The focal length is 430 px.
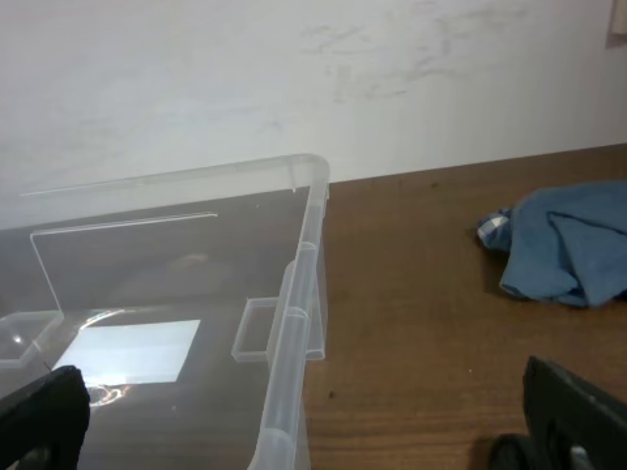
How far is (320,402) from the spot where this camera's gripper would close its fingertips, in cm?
21.7

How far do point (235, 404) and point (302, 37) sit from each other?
43.8 centimetres

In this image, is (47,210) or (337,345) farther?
(47,210)

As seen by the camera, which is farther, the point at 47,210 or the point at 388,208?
the point at 388,208

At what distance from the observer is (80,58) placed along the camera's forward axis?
0.55 metres

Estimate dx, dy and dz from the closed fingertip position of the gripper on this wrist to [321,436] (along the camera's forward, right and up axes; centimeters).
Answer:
(17.9, 1.1, -9.6)

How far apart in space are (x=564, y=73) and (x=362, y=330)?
0.44 m

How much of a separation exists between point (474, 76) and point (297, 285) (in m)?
0.47

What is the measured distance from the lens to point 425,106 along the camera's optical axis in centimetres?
57.0

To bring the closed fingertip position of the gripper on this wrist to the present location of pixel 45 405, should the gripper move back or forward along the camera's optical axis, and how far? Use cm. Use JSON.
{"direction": "back", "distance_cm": 1.7}

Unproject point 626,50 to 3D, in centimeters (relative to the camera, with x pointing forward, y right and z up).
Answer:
(52.8, 37.5, 22.2)

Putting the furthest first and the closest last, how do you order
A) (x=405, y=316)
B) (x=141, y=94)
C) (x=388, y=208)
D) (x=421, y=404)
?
(x=141, y=94)
(x=388, y=208)
(x=405, y=316)
(x=421, y=404)

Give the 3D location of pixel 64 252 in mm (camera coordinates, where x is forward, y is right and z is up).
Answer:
(397, -242, -17)

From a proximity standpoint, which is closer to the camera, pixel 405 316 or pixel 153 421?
pixel 153 421

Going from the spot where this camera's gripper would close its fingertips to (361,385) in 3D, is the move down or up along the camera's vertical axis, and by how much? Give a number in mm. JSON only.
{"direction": "down", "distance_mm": 73}

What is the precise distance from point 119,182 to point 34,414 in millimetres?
327

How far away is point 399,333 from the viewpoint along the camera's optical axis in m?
0.34

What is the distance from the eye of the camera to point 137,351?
0.36 metres

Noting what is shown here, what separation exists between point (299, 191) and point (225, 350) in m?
0.15

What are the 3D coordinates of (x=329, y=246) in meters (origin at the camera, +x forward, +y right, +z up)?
(0.474, 0.017, -0.012)

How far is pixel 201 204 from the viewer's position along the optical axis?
0.36 m

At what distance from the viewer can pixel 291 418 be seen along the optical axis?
13.2 cm

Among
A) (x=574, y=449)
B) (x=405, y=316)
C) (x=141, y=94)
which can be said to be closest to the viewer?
(x=574, y=449)

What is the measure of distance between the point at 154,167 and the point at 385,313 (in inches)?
17.10

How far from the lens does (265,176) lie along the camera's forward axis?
344 mm

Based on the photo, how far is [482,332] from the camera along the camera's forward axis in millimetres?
332

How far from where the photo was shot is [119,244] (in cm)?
39.0
